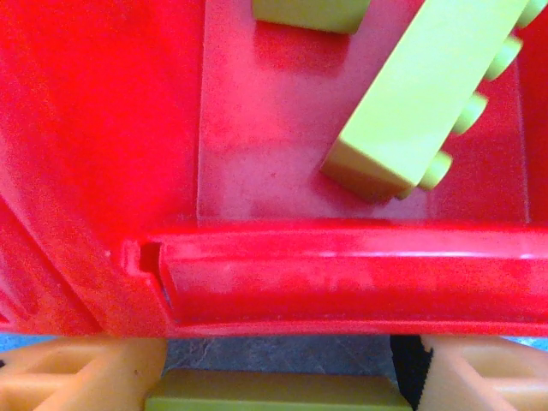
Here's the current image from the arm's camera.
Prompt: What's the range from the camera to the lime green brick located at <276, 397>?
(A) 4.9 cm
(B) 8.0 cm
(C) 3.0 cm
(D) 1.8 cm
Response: B

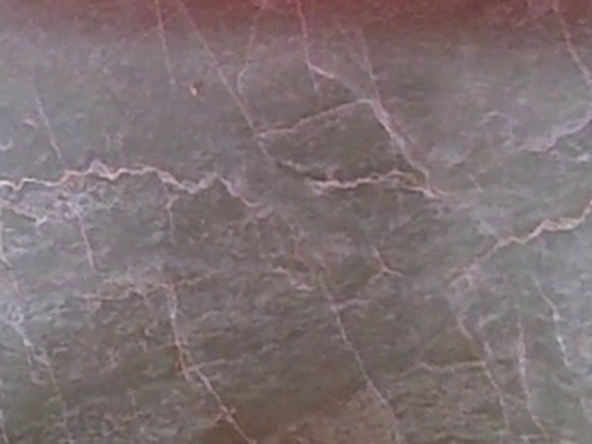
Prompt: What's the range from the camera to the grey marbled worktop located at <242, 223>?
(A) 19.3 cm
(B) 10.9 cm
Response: B

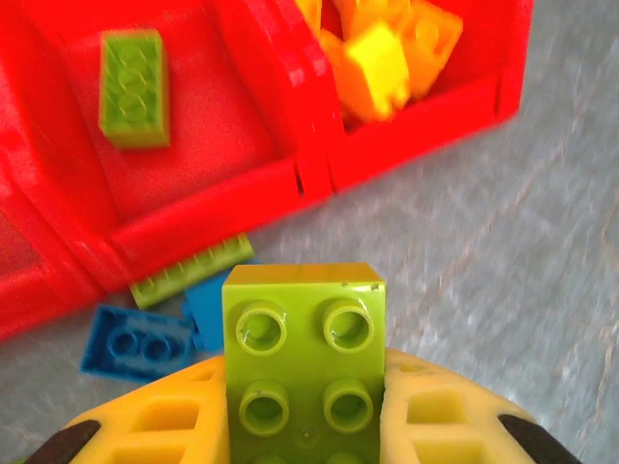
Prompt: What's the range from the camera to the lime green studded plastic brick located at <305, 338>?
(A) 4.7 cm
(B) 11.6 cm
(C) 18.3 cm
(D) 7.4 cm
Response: D

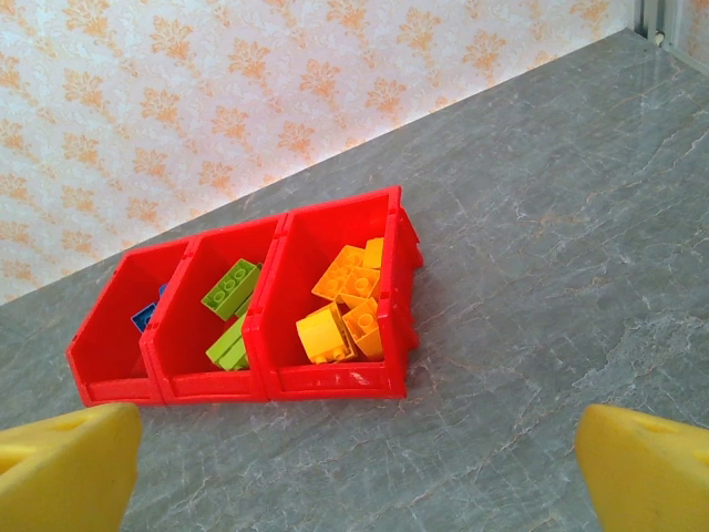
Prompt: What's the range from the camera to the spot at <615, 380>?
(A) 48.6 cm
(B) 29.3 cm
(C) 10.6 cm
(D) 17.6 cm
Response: B

